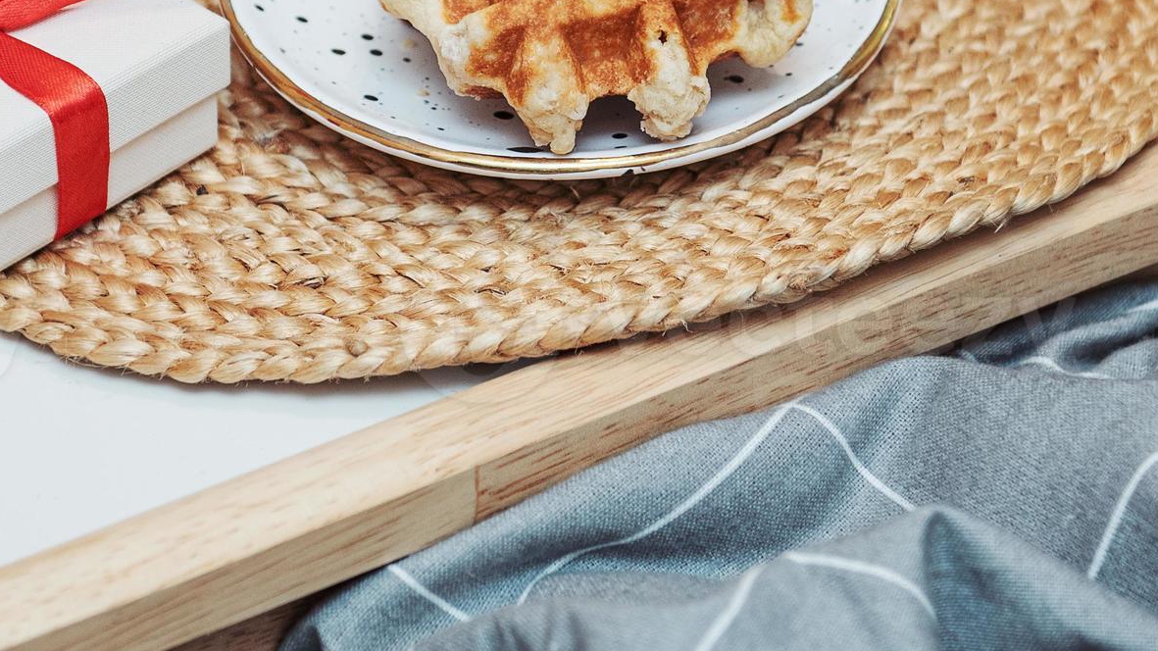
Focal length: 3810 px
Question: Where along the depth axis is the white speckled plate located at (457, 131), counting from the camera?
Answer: roughly 0.765 m

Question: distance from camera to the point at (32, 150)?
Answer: roughly 0.731 m

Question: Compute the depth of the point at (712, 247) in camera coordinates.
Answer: roughly 0.754 m

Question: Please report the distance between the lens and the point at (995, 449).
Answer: roughly 0.753 m

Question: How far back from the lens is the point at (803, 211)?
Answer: roughly 0.763 m

